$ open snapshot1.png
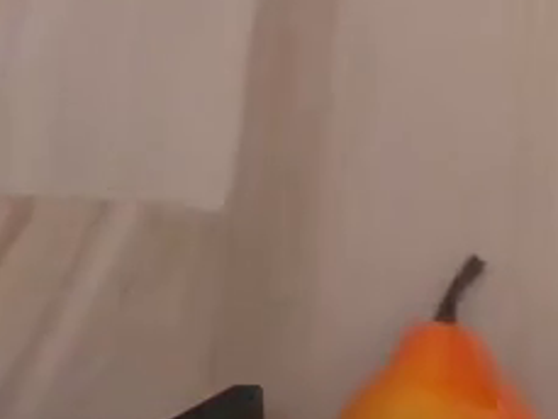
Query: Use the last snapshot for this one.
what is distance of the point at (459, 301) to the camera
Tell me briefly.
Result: About 0.122m from the camera.
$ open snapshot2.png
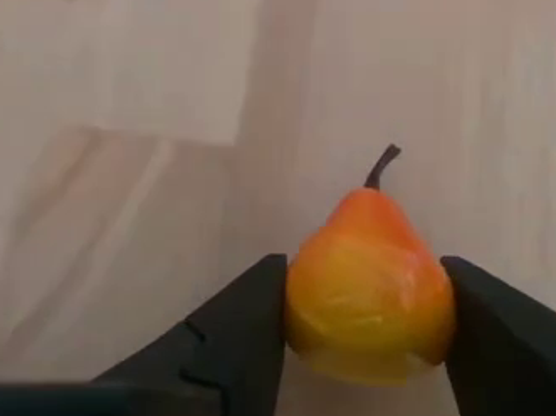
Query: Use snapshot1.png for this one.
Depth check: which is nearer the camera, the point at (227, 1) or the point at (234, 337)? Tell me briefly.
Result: The point at (234, 337), it seems.
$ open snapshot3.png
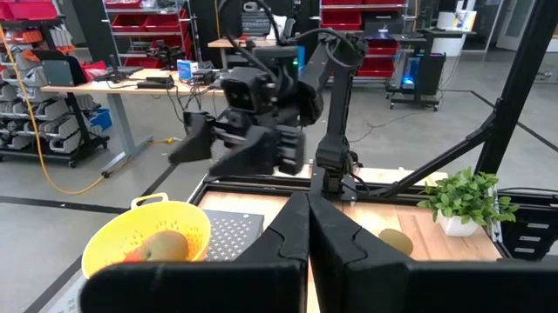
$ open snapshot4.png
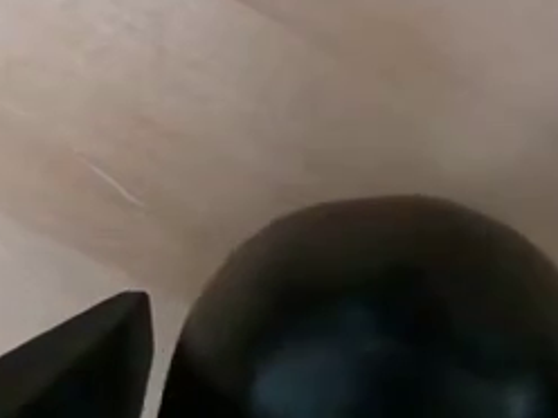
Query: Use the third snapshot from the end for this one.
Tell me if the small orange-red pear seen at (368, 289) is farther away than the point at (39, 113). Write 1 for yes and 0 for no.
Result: 0
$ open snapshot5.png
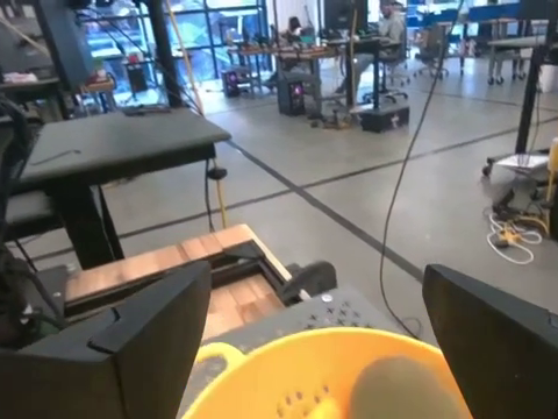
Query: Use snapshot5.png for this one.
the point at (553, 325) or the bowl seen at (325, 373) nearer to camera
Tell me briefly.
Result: The point at (553, 325) is closer to the camera.
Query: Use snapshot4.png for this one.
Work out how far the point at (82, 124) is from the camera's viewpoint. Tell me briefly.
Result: About 0.114m.
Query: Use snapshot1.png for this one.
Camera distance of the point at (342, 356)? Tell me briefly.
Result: 0.121m or so.
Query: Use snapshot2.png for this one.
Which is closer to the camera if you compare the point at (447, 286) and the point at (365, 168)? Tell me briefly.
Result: Pretty sure it's the point at (447, 286).
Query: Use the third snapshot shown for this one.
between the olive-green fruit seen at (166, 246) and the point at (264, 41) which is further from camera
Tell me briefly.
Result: I'd go with the point at (264, 41).
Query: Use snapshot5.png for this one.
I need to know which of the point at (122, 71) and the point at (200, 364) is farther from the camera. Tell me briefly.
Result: I'd go with the point at (122, 71).
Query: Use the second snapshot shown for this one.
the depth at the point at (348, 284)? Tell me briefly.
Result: About 0.092m from the camera.
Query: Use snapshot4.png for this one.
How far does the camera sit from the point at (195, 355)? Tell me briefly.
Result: It's 0.093m away.
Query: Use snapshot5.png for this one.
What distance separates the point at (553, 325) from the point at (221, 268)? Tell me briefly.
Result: Just about 0.602m.
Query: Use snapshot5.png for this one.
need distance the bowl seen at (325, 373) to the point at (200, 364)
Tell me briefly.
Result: approx 0.069m
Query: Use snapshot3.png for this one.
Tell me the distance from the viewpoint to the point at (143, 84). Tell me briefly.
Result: 2.080m.
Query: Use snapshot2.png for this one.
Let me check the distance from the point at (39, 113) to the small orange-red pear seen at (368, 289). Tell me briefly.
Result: About 0.091m.
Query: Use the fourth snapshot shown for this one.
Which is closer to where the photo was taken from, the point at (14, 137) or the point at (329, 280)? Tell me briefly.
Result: the point at (329, 280)
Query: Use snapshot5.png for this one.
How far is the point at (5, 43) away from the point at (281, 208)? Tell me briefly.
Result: Close to 2.619m.
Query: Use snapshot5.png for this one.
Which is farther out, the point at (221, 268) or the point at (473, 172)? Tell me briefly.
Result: The point at (473, 172) is further away.
